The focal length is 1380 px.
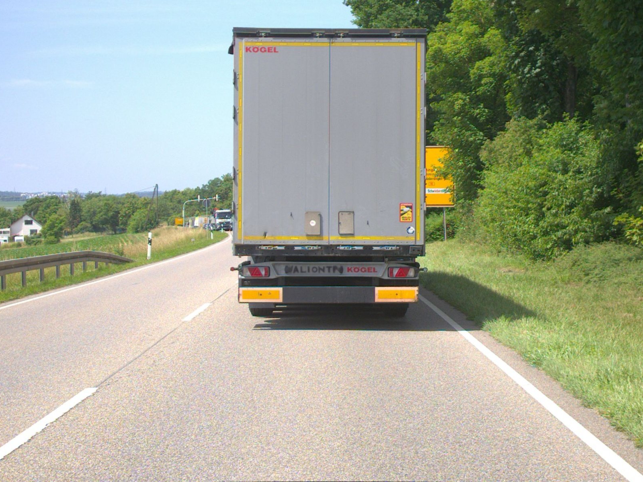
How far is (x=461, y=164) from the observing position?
69.1 m

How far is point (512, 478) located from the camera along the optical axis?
816 centimetres

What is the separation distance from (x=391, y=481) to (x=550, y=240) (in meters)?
29.1

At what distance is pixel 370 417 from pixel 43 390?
3337mm

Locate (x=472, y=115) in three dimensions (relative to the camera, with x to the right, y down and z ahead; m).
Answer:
(6.48, -5.35, 58.99)

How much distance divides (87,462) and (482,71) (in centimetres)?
5348

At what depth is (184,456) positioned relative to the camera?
881cm

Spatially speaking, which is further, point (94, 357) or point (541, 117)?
point (541, 117)

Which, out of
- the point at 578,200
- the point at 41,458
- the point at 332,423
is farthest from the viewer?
the point at 578,200

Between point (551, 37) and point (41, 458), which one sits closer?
point (41, 458)

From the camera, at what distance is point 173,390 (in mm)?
12103

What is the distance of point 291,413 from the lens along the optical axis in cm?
1074

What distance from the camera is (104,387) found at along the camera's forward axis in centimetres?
1239

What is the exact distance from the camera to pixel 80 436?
9.65 metres

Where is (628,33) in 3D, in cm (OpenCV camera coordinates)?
(658, -442, 2949)

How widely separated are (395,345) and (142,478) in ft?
28.3

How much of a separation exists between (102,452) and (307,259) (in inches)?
477

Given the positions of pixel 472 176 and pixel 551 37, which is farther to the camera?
pixel 472 176

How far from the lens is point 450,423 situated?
33.8 ft

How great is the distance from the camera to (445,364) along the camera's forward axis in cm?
1457

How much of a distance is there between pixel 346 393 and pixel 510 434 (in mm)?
2406

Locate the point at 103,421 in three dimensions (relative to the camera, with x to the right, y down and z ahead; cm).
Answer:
(-162, 134, 1027)

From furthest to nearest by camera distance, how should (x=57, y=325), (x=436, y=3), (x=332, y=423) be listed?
(x=436, y=3) → (x=57, y=325) → (x=332, y=423)
